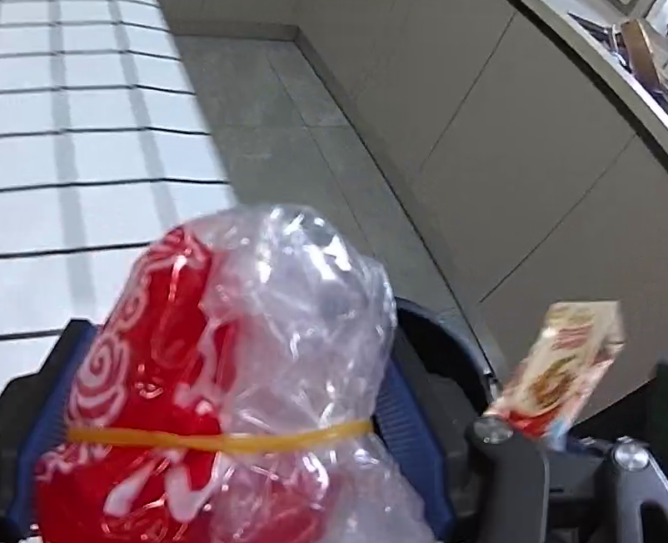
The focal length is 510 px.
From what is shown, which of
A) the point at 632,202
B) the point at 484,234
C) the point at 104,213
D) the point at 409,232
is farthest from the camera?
the point at 409,232

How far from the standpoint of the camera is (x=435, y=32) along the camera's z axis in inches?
52.99

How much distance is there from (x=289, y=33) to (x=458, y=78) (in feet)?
3.039

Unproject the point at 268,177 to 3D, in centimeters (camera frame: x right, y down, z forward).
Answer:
(-19.6, -28.3, 150.2)

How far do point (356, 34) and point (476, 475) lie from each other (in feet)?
5.846

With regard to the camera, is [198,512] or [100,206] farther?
[100,206]

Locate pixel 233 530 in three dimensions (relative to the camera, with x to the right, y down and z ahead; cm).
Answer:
(-1.3, 3.9, 6.7)

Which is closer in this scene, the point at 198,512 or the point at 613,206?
the point at 198,512

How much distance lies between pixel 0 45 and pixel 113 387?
0.897 ft

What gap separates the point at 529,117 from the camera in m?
1.174

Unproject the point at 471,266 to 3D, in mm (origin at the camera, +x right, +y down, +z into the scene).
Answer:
(409, -8, 1473)

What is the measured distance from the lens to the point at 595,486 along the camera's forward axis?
7.6cm

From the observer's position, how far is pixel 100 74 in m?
0.251

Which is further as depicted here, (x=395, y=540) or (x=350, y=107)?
(x=350, y=107)

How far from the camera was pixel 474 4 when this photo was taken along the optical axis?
3.938ft

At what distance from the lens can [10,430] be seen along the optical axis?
0.231 ft

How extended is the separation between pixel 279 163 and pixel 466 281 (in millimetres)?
684

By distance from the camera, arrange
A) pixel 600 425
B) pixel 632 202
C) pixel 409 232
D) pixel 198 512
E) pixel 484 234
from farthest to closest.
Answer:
pixel 409 232
pixel 484 234
pixel 600 425
pixel 632 202
pixel 198 512

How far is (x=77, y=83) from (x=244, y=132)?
4.524 ft

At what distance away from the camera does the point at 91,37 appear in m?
0.267

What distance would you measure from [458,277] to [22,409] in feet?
4.962

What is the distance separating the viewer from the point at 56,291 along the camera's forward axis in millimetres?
175

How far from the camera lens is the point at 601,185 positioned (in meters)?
1.050
